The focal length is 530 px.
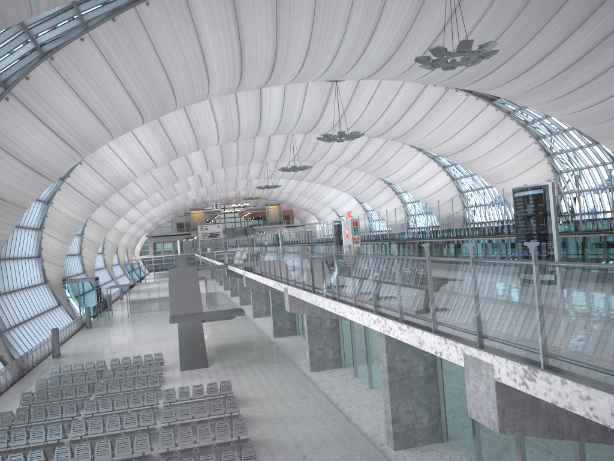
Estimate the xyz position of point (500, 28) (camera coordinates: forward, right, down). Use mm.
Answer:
(31193, 11379, -11836)

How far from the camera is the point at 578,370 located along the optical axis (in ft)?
13.0

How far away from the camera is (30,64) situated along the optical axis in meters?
23.5

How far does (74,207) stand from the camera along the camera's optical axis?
44704mm

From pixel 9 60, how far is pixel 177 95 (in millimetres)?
9690

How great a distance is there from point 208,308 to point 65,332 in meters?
15.3

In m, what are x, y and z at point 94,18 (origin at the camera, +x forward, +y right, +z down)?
(23.40, -9.35, -9.30)

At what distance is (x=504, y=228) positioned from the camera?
49.9 ft

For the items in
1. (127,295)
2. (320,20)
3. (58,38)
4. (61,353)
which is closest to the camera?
(58,38)

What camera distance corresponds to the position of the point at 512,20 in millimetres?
30661

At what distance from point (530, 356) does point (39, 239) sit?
4559 centimetres

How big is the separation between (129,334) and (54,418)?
2168 cm

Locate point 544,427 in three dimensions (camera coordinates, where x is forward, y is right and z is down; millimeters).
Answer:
(5201, 2320, 1927)

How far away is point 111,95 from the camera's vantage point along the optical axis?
27.2m

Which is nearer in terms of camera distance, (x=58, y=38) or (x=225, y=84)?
(x=58, y=38)

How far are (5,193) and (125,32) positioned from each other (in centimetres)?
1049

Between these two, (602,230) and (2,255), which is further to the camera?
(2,255)

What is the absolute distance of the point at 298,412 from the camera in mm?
19113

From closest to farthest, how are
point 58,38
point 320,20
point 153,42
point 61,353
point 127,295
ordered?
point 58,38 < point 153,42 < point 320,20 < point 61,353 < point 127,295

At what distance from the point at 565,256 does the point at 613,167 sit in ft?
164

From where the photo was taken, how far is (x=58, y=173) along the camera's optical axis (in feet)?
98.8

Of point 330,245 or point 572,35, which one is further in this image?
point 572,35

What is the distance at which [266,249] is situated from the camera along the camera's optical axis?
58.2ft
